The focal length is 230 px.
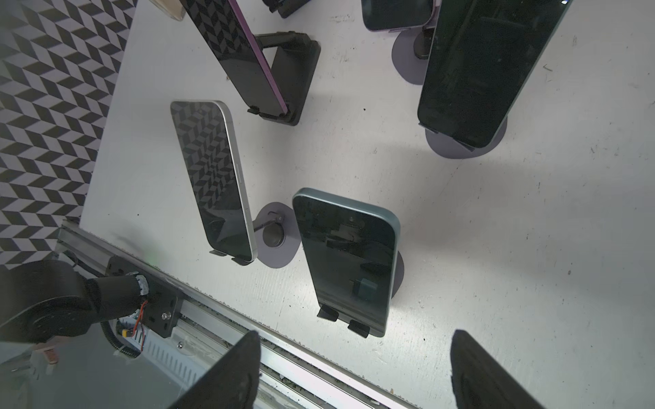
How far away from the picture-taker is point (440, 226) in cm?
25.1

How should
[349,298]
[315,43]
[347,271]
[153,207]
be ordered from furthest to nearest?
[153,207] > [315,43] > [349,298] > [347,271]

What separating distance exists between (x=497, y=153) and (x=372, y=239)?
18.9 cm

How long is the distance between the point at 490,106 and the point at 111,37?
760 mm

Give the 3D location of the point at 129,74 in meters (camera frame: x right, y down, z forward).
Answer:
(-0.475, -0.289, 0.502)

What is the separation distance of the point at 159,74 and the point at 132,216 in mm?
270

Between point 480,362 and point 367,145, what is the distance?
24.8 centimetres

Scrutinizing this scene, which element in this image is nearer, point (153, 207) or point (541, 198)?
point (541, 198)

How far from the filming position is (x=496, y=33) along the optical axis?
0.462 feet

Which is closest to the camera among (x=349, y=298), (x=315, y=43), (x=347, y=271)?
(x=347, y=271)

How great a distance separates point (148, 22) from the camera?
0.492 m

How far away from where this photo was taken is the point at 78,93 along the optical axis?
1.579 feet

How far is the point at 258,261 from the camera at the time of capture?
331 millimetres

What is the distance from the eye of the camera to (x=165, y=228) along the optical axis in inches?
16.01

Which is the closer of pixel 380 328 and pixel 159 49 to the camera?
pixel 380 328

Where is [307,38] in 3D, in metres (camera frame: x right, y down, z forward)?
(-0.054, -0.235, 0.324)

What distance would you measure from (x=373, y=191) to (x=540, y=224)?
0.550ft

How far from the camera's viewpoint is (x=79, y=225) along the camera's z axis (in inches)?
20.31

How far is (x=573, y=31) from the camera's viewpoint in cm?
22.6

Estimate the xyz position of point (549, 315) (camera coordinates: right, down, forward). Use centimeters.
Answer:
(18.8, 8.7, 21.3)

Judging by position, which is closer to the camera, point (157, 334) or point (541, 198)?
point (541, 198)

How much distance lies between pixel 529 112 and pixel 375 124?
0.159 metres

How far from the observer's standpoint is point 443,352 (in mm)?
239
